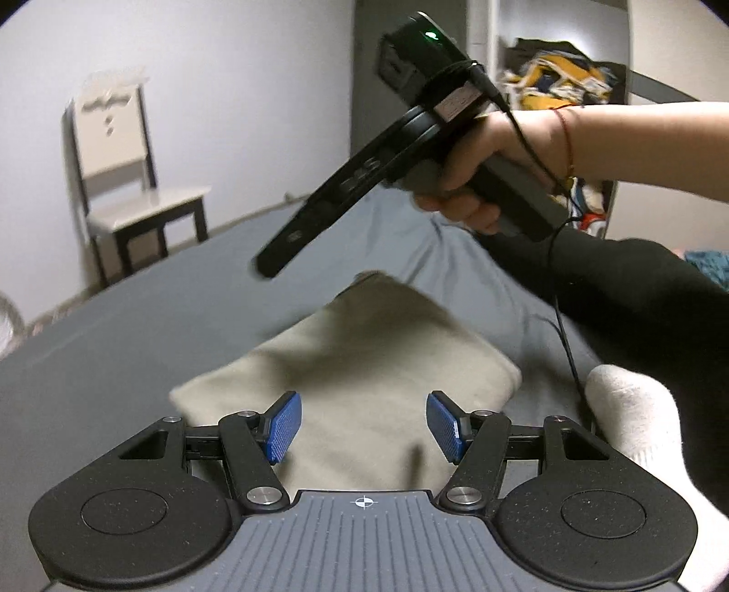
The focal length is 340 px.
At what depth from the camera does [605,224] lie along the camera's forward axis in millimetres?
1556

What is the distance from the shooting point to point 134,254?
131.3 centimetres

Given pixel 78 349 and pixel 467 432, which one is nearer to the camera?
pixel 467 432

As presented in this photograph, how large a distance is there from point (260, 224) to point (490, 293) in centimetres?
42.3

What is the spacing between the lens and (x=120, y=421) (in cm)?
21.7

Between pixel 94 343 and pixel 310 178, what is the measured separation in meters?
2.25

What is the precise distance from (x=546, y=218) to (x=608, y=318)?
23.2 centimetres

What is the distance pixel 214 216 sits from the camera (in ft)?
5.56

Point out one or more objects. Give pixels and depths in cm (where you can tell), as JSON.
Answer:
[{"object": "folded beige garment", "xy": [365, 360]}, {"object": "white sock", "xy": [633, 419]}, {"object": "white chair", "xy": [132, 182], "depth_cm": 117.4}, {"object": "grey bed sheet", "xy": [137, 364], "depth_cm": 27.4}, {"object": "black-clad limb", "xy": [637, 296]}]

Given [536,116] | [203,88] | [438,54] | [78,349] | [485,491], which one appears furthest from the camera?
[203,88]

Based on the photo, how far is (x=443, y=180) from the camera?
7.42 inches

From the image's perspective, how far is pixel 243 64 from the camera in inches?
56.13

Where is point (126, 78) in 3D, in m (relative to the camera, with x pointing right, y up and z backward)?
(-1.029, 1.028, -0.932)

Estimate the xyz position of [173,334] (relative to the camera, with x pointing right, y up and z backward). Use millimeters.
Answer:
(-199, -21, -317)

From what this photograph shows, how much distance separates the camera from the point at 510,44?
1.45 metres

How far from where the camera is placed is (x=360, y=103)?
92.57 inches

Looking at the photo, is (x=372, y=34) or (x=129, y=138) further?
(x=372, y=34)

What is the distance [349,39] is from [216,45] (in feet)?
4.20
